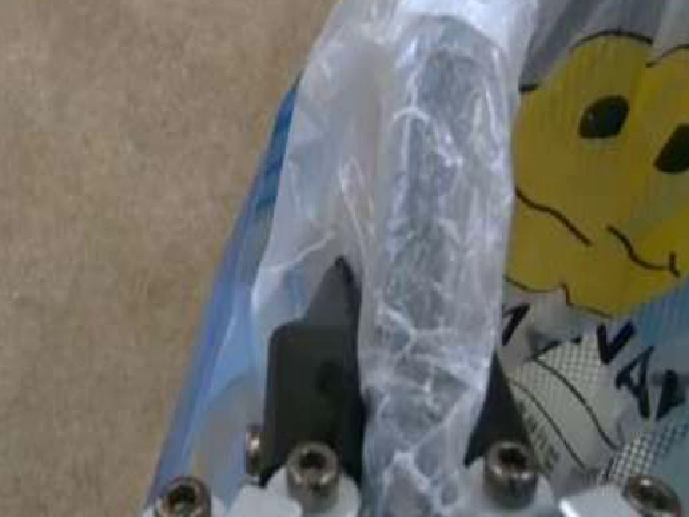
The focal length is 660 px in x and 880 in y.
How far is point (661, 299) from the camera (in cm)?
21.8
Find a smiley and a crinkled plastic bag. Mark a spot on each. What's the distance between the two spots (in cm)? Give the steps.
Smiley: pixel (650, 168), depth ≈ 19.3 cm
Crinkled plastic bag: pixel (624, 71), depth ≈ 17.5 cm
Gap across the image ≈ 2.3 cm
Depth gap = 19.3 - 17.5 = 1.8 cm
Total distance = √(gap across the image² + depth gap²) = √(2.3² + 1.8²) = 2.9 cm
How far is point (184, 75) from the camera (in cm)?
66.3
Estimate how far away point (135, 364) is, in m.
0.51
